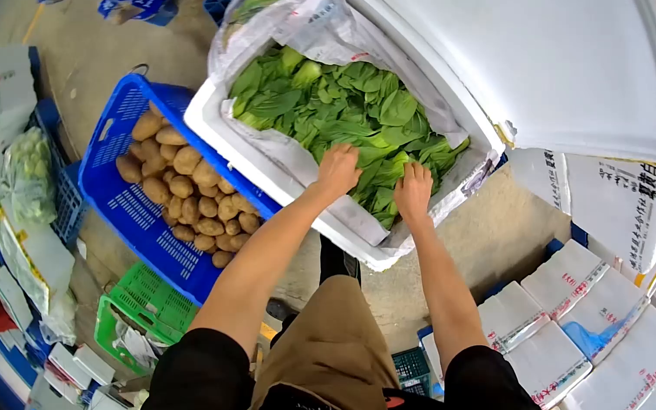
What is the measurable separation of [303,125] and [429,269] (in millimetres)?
422

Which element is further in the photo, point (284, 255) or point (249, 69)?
point (249, 69)

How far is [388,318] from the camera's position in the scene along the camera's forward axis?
53.64 inches

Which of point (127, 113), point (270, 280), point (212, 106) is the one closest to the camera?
point (270, 280)

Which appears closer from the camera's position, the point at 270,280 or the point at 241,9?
the point at 270,280

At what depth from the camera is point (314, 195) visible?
45.2cm

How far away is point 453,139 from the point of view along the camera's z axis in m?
0.557

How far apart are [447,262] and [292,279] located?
945 mm

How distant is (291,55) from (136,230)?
766 millimetres

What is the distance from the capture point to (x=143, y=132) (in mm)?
724

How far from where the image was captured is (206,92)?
45.4 centimetres

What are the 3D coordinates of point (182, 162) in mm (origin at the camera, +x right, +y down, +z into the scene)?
(-502, -135, 808)

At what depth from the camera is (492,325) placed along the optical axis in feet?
3.304

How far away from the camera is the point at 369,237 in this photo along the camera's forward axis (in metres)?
0.669

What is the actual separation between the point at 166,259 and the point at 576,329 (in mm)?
1695

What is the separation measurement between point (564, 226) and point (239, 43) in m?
1.928

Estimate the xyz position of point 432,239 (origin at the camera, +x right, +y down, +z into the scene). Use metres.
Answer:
(0.189, 0.064, 0.459)

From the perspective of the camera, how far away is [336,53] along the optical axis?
0.497m

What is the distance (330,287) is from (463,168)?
0.439 metres

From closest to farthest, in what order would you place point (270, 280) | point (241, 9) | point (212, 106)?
point (270, 280) → point (241, 9) → point (212, 106)

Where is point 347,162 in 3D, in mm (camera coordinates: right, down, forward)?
(35, -79, 487)

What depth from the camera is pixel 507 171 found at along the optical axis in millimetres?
1024
